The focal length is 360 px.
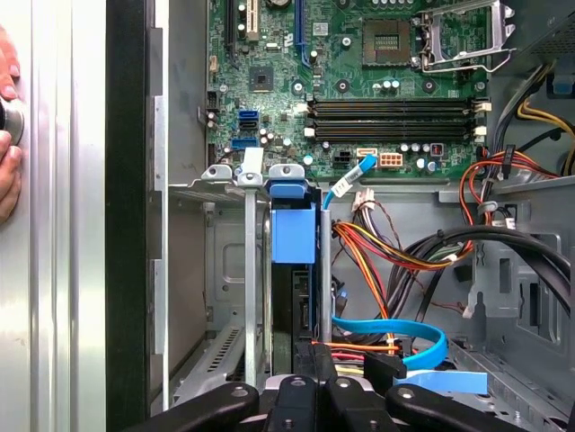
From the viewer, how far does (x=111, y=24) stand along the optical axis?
0.159 metres

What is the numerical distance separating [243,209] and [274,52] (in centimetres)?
14.1

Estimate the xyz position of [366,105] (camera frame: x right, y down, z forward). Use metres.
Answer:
(0.067, -0.099, 0.304)

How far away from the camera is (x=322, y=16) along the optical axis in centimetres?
31.1

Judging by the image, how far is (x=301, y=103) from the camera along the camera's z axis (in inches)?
12.24

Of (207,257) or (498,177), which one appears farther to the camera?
(207,257)

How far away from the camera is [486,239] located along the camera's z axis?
0.246 meters

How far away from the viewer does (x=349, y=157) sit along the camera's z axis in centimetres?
30.3

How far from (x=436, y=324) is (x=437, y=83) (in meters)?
0.214

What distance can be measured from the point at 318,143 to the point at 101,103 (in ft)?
0.695

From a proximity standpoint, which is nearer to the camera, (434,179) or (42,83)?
(434,179)

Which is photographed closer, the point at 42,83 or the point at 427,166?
the point at 427,166

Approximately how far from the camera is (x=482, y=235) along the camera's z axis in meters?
0.247

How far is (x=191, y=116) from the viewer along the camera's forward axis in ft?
0.915

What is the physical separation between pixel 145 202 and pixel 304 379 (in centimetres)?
10.2

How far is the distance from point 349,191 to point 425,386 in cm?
21.0

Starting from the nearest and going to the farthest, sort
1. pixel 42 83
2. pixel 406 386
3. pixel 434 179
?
pixel 406 386 < pixel 434 179 < pixel 42 83

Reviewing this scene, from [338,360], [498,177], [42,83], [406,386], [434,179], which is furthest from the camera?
[42,83]

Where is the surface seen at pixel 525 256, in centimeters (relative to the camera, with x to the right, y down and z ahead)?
(15.1, 2.3, 22.3)

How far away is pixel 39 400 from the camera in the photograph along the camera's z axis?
0.342 meters

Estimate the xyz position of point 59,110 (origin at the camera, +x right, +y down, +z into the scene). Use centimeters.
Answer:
(-22.0, -10.7, 33.9)

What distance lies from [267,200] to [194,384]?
112mm

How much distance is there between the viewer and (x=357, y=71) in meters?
0.309
